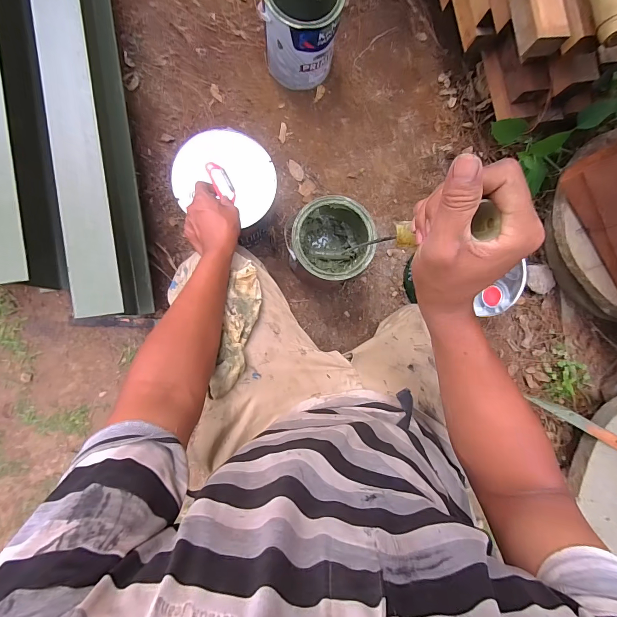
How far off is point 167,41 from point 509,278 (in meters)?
0.97

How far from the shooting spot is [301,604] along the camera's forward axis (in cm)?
18.2

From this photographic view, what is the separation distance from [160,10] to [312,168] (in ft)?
1.73

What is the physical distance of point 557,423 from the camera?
85.8 centimetres

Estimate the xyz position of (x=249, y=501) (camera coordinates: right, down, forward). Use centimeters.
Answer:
(-4.6, 14.9, 25.7)

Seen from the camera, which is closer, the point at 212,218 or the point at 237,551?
the point at 237,551

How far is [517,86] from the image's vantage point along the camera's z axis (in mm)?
696

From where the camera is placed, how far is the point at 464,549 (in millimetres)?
223

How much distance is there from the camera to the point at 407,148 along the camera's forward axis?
0.83 m

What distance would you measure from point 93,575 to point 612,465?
3.400 ft

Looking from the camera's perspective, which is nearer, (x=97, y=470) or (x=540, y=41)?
(x=97, y=470)

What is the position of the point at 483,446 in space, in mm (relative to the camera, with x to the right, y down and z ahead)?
(173, 136, 321)

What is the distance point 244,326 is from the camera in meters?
0.48

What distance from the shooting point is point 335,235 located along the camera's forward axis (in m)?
0.79

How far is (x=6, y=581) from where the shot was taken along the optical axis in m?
0.18

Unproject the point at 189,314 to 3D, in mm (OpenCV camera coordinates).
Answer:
(-144, 7, 399)

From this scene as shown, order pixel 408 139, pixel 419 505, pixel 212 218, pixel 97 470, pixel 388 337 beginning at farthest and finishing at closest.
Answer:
pixel 408 139 → pixel 388 337 → pixel 212 218 → pixel 419 505 → pixel 97 470

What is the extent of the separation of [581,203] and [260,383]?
75.7 centimetres

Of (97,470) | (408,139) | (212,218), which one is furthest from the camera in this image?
(408,139)

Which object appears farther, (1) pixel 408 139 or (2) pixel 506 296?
(1) pixel 408 139

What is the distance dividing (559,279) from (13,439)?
134.6cm

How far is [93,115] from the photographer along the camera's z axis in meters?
0.54

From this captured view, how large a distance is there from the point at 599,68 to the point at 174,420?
39.14 inches
